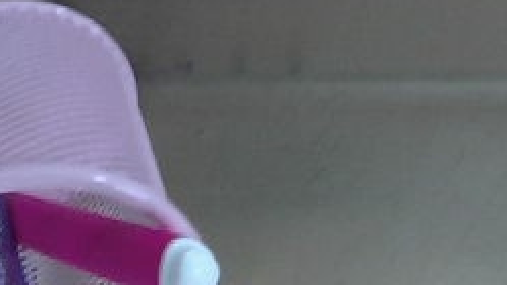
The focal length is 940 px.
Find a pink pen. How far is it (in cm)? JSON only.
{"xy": [170, 267], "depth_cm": 21.6}
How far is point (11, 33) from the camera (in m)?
0.295
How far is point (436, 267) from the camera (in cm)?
41.3
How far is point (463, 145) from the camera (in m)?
0.390
